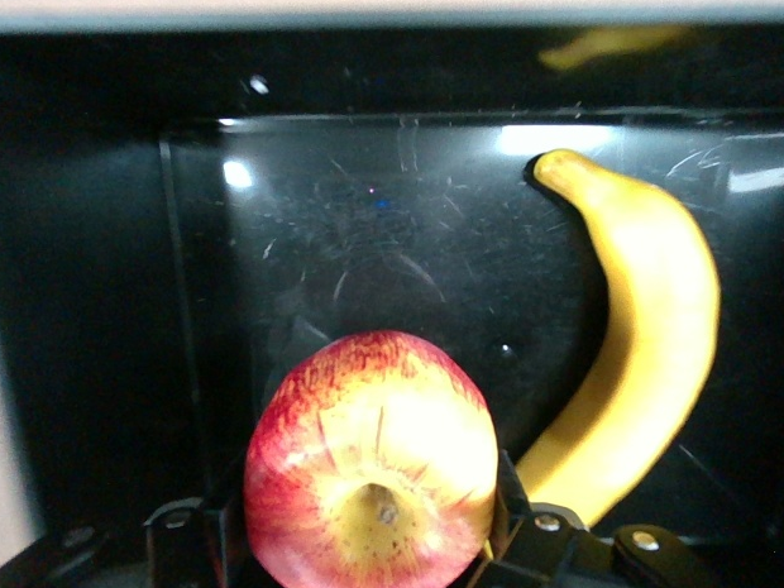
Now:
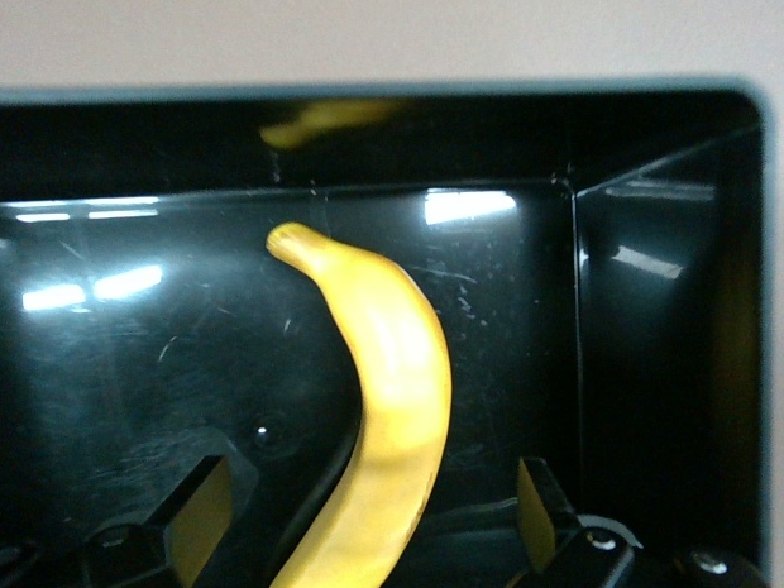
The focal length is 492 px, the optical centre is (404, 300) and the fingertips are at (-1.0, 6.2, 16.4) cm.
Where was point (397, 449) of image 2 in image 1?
[664, 373]
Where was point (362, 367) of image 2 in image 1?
[630, 294]
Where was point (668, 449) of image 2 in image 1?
out of view
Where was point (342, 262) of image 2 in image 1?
[620, 191]
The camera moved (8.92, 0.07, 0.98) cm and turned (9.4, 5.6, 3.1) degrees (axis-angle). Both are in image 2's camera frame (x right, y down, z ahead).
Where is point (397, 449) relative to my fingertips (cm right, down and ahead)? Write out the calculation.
Match in image 1: (664, 373)
Lens distortion: small
Without the rotation = (664, 373) rotated by (-9.4, -5.6, -3.1) degrees = (619, 440)
Parallax in x = 619 - 397 = 222 px
Pixels from centre = 619 - 404 = 215 px
Depth = (focal length × move right - pixels from centre × move ahead) / parallax = (492 × 8.92 - 215 × 0.98) / 222 = (4388.64 - 210.7) / 222 = 4177.94 / 222 = 18.8 cm
Right of the camera = (x - centre x) × depth / focal length = (397 - 404) × 18.8 / 492 = -0.3 cm
Down from the camera = (y - centre y) × depth / focal length = (449 - 300) × 18.8 / 492 = 5.7 cm
Offset = (right, down, depth) - fingertips = (-0.3, 5.7, 18.8) - (-1.0, 6.2, 16.4) = (0.7, -0.5, 2.4) cm
Between the fingers? no
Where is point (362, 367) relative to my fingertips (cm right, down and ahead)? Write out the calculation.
Match in image 1: (630, 294)
Lens distortion: small
Without the rotation = (630, 294) rotated by (-9.4, -5.6, -3.1) degrees = (577, 363)
Parallax in x = 577 - 362 = 215 px
Pixels from centre = 577 - 404 = 173 px
Depth = (focal length × move right - pixels from centre × move ahead) / parallax = (492 × 8.92 - 173 × 0.98) / 215 = (4388.64 - 169.54) / 215 = 4219.1 / 215 = 19.6 cm
Right of the camera = (x - centre x) × depth / focal length = (362 - 404) × 19.6 / 492 = -1.7 cm
Down from the camera = (y - centre y) × depth / focal length = (367 - 300) × 19.6 / 492 = 2.7 cm
Offset = (right, down, depth) - fingertips = (-1.7, 2.7, 19.6) - (-1.0, 6.2, 16.4) = (-0.7, -3.5, 3.2) cm
Between the fingers? no
